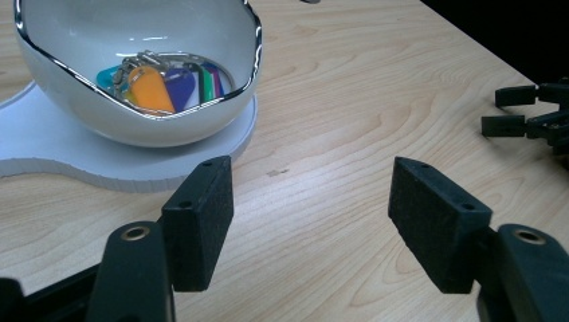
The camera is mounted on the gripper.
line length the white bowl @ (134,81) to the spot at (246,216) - 11.9 centimetres
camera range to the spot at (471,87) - 39.7 centimetres
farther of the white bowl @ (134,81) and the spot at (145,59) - the spot at (145,59)
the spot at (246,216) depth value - 20.8 centimetres
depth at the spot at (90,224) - 18.0 centimetres
